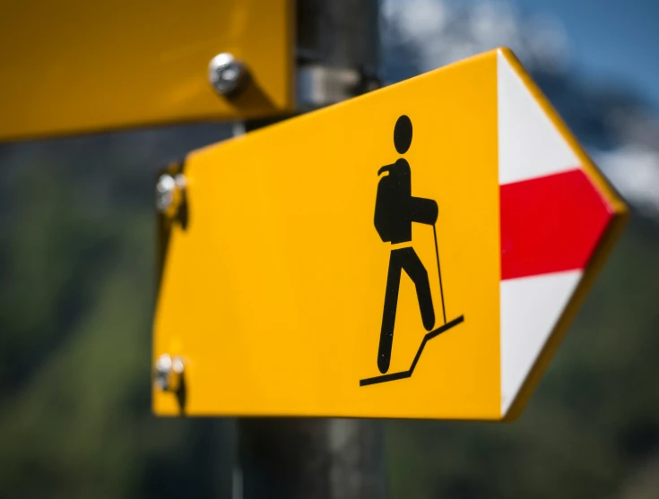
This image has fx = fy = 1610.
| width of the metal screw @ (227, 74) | 0.017 meters. |
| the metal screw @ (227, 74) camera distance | 0.699 meters. |
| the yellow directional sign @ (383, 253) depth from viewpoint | 0.624 meters. |
